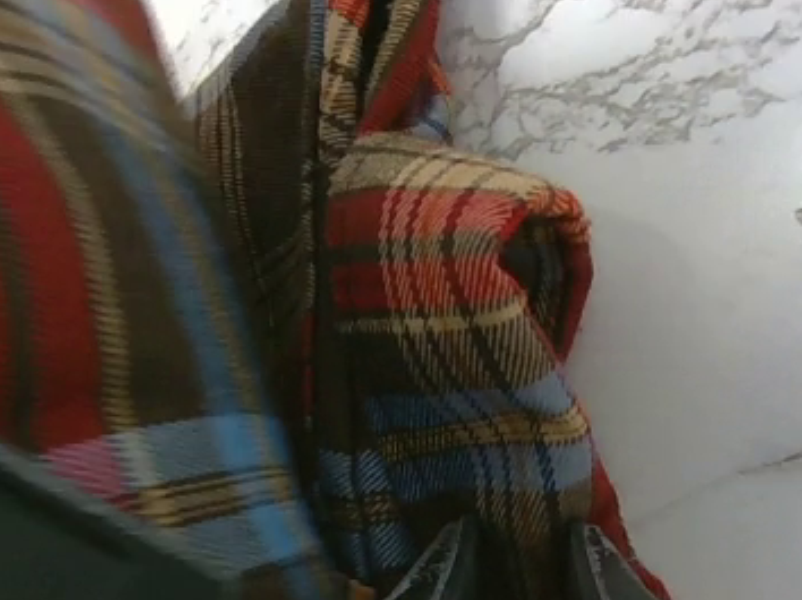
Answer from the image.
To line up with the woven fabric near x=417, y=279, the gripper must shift left.
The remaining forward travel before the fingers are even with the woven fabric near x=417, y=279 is 0.8 inches.
